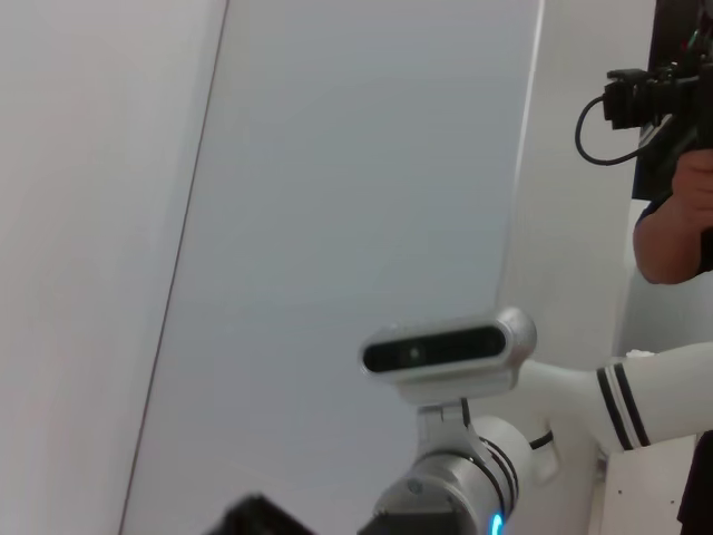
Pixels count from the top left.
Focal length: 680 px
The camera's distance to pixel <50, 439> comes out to 64 cm.
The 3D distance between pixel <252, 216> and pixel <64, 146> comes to 25 cm.
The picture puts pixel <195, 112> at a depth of 82 cm.
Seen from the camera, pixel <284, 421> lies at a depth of 78 cm.
